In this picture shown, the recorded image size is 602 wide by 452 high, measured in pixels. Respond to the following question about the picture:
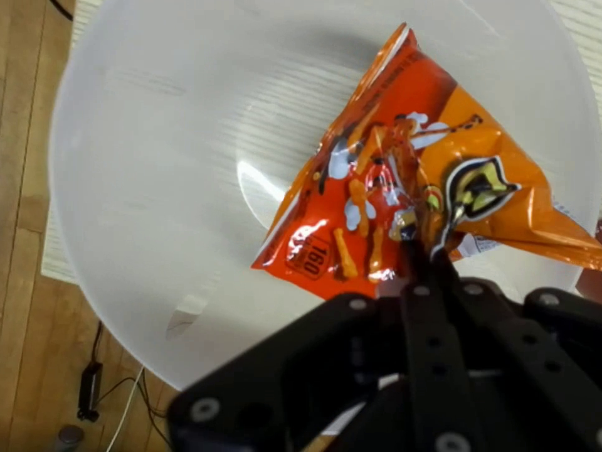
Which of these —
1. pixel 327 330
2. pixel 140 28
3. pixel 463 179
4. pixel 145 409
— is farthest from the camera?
pixel 145 409

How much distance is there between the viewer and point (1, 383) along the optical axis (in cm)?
123.6

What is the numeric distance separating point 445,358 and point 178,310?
13.6 cm

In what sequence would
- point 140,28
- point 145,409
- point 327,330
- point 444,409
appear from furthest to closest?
1. point 145,409
2. point 140,28
3. point 327,330
4. point 444,409

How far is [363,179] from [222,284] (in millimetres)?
100

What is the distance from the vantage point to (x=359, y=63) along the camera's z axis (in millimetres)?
233

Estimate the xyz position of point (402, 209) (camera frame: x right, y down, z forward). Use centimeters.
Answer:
(3.4, -0.5, 15.2)

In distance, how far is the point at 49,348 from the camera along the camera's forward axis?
1188 millimetres

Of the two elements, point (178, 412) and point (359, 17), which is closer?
point (178, 412)

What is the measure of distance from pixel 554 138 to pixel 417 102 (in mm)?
80

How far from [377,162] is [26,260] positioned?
1176mm

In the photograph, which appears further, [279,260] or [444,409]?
[279,260]

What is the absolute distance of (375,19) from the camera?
0.752ft

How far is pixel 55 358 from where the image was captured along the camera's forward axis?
1.196m

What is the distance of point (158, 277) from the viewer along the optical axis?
0.647 ft

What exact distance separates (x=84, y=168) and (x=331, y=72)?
12.6cm

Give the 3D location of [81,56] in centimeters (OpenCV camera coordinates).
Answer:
(-6.6, -5.2, 14.6)

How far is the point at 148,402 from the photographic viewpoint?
1198 mm

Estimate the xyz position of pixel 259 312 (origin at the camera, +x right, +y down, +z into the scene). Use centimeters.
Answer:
(-2.0, 4.3, 23.1)

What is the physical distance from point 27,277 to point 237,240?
1.087 meters

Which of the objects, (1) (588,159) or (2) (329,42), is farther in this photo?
(2) (329,42)

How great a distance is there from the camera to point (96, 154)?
16.9cm

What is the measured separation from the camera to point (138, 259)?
190mm
